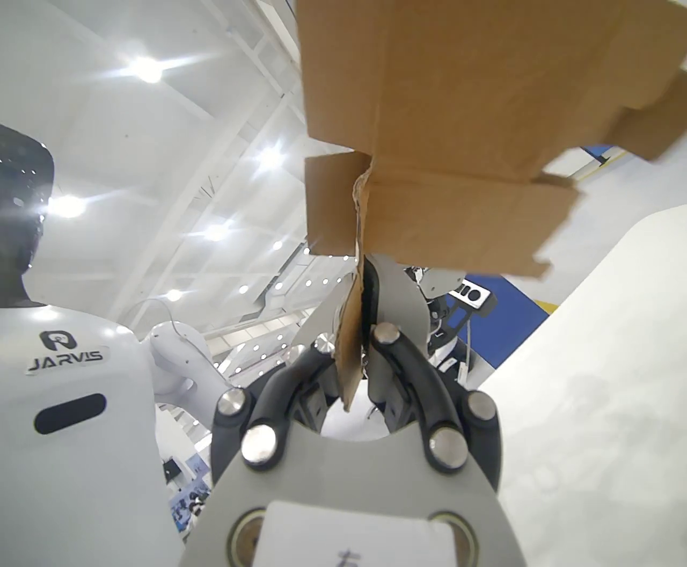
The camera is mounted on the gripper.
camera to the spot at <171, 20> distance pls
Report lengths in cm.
about 231.3 centimeters
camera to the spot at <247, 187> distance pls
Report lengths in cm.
about 425.0 centimeters
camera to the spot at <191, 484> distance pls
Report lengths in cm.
about 396.2 centimeters
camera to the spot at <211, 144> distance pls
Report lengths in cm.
about 339.6 centimeters
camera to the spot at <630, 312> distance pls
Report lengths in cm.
about 40.7 centimeters
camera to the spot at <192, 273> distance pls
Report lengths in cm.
about 448.7 centimeters
